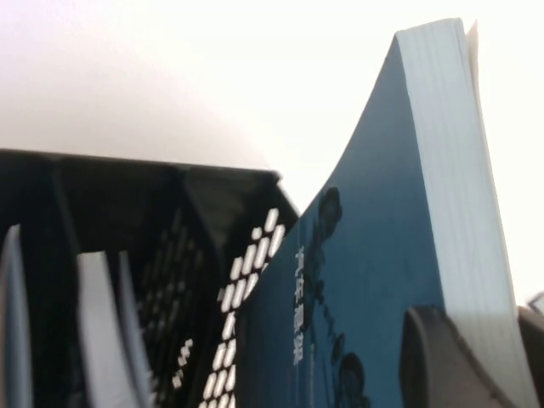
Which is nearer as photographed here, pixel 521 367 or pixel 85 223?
pixel 521 367

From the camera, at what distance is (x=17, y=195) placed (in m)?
0.322

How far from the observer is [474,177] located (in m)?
0.108

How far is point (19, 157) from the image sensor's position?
319mm

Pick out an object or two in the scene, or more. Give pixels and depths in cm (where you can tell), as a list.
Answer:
- blue back cover (357, 281)
- stand (127, 221): 36.5 cm

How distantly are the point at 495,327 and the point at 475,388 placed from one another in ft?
0.098

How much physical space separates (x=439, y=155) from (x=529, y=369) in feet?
0.151

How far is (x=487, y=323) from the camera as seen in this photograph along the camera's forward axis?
0.101 metres

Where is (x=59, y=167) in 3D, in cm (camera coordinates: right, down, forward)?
(-13.4, -2.8, 33.0)

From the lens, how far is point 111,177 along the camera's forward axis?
0.351 meters

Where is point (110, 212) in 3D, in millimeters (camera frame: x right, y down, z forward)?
(-110, 1, 357)

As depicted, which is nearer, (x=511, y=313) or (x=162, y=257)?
(x=511, y=313)

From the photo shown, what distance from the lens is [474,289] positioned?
0.102 m

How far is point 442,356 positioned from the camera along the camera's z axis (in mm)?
86

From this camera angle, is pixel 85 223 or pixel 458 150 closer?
pixel 458 150

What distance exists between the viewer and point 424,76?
117 millimetres

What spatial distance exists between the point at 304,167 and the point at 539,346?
0.358 meters

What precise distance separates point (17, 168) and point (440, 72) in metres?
0.282
